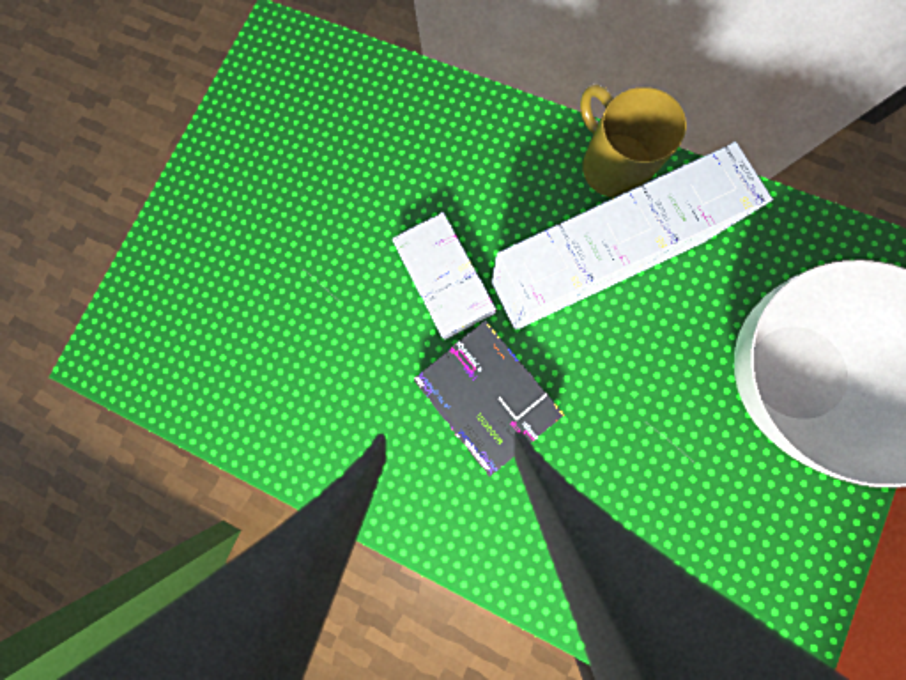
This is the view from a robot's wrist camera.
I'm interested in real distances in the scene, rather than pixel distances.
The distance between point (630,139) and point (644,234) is 0.169 m.
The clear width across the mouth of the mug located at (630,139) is 0.071 m.
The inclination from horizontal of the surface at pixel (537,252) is 0 degrees.
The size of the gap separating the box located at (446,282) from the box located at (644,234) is 0.013 m.
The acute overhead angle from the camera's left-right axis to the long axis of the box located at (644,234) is 25 degrees.
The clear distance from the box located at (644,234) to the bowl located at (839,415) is 0.065 m.
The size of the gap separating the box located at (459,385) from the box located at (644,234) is 0.022 m.
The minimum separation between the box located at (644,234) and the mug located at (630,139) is 0.022 m.
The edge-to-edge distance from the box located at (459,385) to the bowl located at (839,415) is 0.147 m.
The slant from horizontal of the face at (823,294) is 49 degrees.
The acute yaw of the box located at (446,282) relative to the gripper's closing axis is 64 degrees.
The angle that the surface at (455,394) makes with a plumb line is 90 degrees.
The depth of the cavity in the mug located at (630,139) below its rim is 0.060 m.
